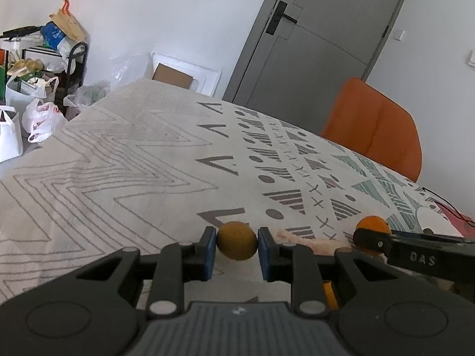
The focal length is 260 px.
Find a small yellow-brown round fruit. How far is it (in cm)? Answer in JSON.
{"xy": [236, 238], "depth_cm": 13.9}
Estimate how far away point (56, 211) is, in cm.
14.0
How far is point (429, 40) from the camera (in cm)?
103.5
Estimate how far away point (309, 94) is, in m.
1.664
